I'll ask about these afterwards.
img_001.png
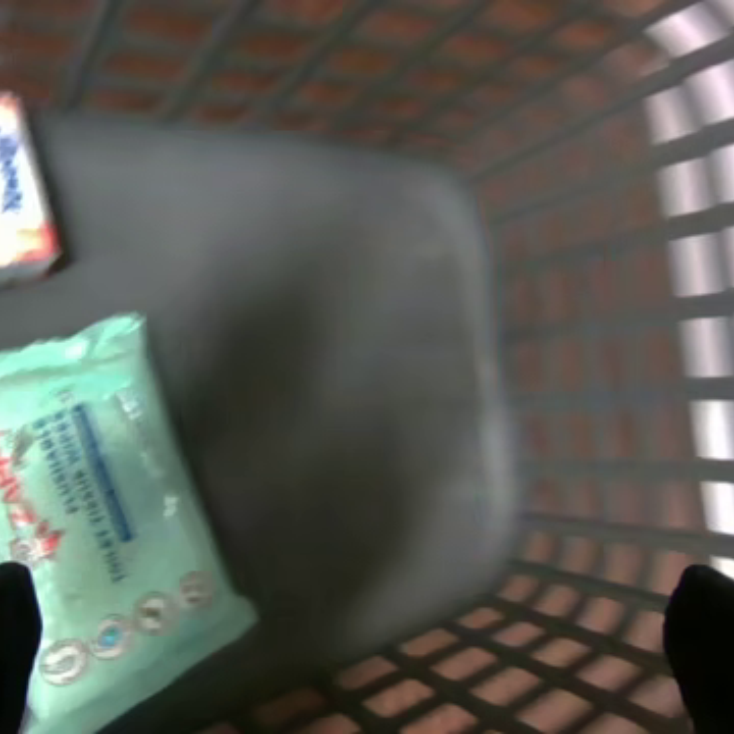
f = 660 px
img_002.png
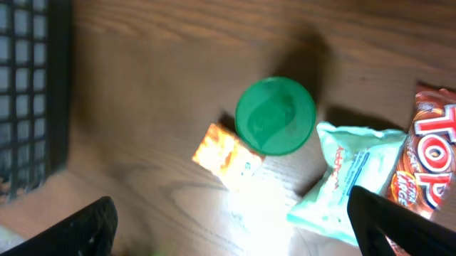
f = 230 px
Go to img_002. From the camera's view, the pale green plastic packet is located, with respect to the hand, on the right.
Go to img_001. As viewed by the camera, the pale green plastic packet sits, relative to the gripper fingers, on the left.
